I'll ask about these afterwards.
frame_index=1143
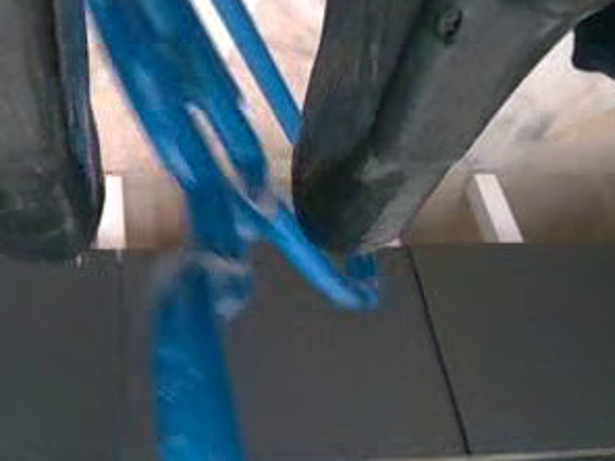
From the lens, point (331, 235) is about eleven centimetres away.
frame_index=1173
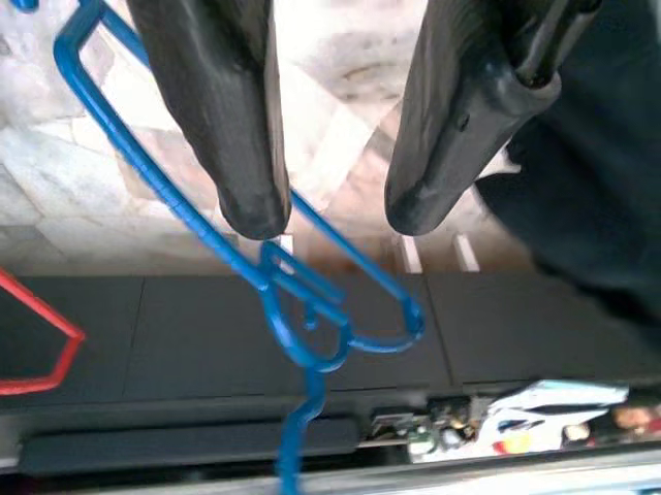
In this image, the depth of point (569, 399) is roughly one hundred five centimetres.
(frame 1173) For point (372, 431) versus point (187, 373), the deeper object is point (372, 431).
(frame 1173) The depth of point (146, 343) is ninety-three centimetres.
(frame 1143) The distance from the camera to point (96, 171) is nine centimetres.
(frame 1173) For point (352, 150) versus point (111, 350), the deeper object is point (352, 150).
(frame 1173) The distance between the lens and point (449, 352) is ninety-nine centimetres.
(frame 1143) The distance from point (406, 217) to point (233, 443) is three centimetres.
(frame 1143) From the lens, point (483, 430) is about ninety-four centimetres away.
